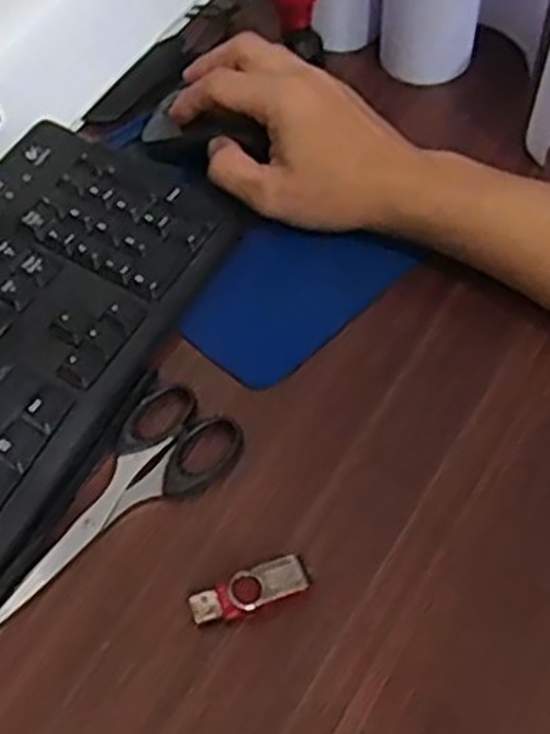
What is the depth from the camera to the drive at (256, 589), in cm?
40.5
